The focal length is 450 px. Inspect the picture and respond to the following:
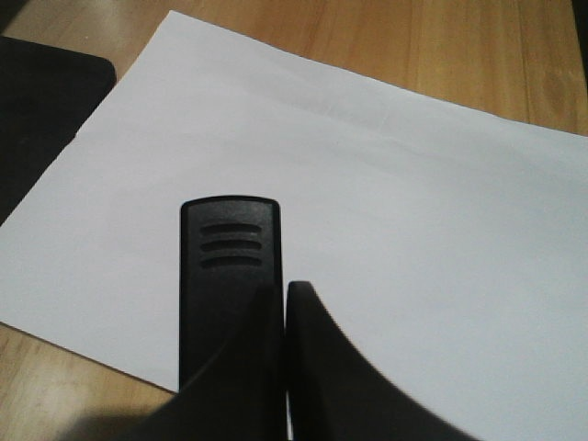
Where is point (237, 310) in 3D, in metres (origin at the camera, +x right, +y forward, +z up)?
(-0.014, 0.136, -0.032)

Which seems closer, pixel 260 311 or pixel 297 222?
pixel 260 311

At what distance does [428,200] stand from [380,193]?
0.026 m

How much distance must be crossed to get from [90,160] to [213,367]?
21.1 centimetres

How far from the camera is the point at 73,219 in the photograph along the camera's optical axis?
242mm

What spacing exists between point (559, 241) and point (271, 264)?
179 millimetres

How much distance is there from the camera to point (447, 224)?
0.245 m

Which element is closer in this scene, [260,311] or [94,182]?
[260,311]

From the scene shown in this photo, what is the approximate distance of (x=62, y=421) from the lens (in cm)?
19.4

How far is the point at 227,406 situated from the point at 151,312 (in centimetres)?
16.4

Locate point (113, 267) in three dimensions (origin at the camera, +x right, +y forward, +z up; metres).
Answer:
(-0.086, 0.232, -0.033)

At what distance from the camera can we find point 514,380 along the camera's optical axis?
0.675 feet

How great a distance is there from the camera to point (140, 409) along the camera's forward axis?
0.195 m

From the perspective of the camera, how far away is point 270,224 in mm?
144

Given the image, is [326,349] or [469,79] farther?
[469,79]

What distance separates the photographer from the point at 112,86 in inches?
11.27

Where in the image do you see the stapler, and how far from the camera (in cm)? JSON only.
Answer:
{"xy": [229, 267], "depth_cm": 14.0}

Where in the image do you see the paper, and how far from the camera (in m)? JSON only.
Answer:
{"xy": [396, 212], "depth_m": 0.248}

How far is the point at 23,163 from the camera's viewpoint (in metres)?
0.250
